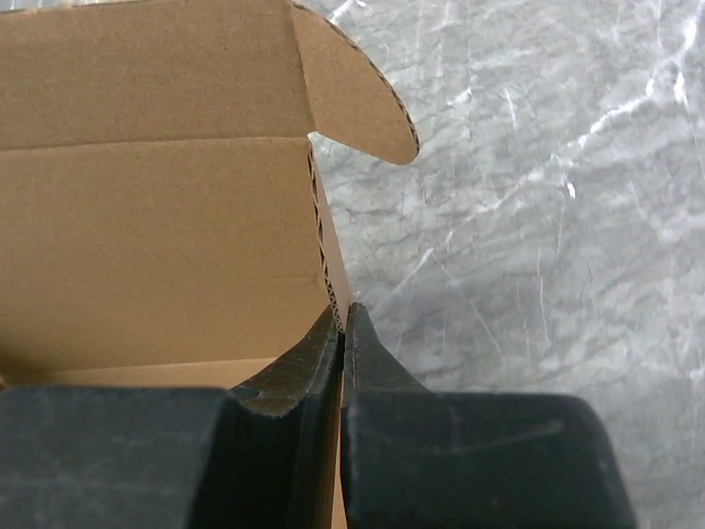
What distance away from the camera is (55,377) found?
0.693ft

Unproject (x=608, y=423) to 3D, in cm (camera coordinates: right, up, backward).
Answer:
(11.4, -7.4, -19.8)

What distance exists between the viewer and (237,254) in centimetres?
14.8

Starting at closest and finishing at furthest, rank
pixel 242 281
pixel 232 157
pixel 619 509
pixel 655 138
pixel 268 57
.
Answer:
pixel 619 509, pixel 268 57, pixel 232 157, pixel 242 281, pixel 655 138

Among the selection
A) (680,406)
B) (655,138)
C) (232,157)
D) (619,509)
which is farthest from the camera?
(655,138)

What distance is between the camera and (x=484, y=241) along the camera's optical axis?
0.23 metres

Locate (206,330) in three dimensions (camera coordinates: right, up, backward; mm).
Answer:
(-66, -29, -184)

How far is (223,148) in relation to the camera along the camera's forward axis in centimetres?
11.6

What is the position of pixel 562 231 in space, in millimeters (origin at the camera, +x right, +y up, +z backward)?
(107, 16, -228)

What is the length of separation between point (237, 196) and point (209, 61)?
0.136ft

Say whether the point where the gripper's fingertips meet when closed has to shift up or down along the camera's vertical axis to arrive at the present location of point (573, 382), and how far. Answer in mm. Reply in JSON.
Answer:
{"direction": "down", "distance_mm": 39}

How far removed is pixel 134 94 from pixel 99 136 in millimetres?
19

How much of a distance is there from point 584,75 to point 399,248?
155 mm

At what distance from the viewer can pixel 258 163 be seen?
0.12 m

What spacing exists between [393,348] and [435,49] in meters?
0.19

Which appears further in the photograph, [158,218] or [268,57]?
[158,218]

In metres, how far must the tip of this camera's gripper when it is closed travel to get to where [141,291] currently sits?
0.08

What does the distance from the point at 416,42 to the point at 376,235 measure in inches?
5.31

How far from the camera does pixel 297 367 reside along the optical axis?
0.298ft

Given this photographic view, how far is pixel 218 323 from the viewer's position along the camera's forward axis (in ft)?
0.59

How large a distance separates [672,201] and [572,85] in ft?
0.29

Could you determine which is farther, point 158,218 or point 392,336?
point 392,336

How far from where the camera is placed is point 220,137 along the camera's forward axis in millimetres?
113

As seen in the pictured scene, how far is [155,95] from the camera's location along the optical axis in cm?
10.5

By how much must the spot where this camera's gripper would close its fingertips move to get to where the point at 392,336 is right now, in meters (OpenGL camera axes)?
(0.022, -0.019, -0.072)

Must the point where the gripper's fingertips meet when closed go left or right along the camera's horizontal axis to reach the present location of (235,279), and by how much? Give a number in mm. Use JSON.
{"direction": "left", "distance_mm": 40}

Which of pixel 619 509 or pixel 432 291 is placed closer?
pixel 619 509
